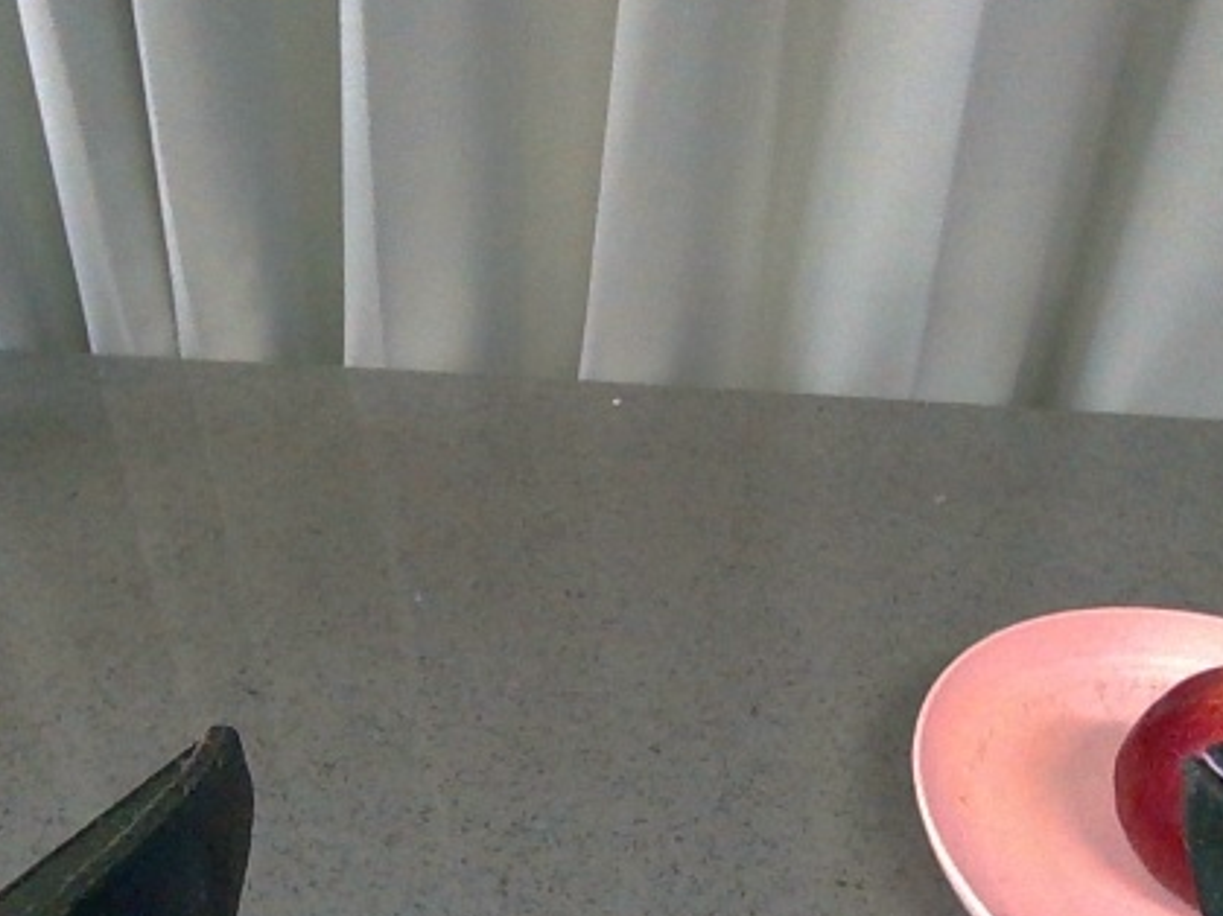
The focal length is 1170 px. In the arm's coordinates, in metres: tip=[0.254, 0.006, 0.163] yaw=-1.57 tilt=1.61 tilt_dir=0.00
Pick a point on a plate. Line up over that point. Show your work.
Plate: at (1040, 812)
Spot straight below the gripper: below the image
Error right in the image ≈ 0.156 m
Error up in the image ≈ 0.242 m
Image right, in the arm's axes = (cos(yaw), sin(yaw)) = (cos(-1.57), sin(-1.57)) = (0.001, -1.000)
Image up, in the arm's axes = (-sin(yaw), cos(yaw)) = (1.000, 0.001)
Move = error right * image right + error up * image up = 0.156 * (0.001, -1.000) + 0.242 * (1.000, 0.001) = (0.242, -0.156) m
New position = tip + move = (0.254, 0.006) + (0.242, -0.156) = (0.496, -0.150) m
Length of the move = sqrt(0.242^2 + (-0.156)^2) = 0.288 m
Already lined up (within 0.02 m)? 0.288 >= 0.02, so no
